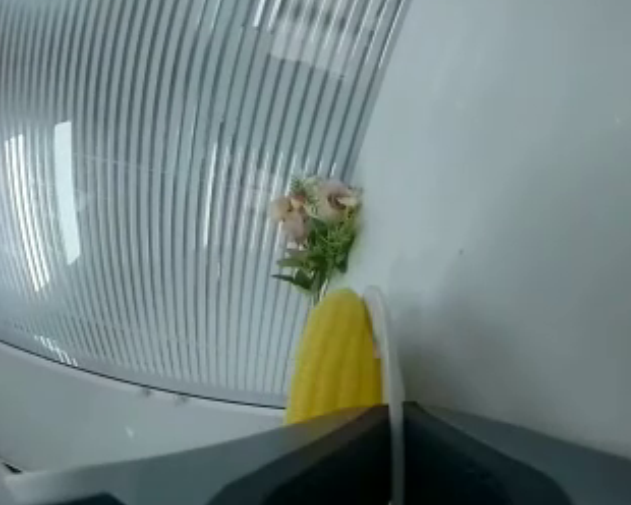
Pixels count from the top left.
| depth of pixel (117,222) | 0.540 meters |
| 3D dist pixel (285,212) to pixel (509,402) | 0.368 meters |
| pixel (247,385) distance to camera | 0.737 meters |
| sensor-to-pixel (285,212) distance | 0.414 meters |
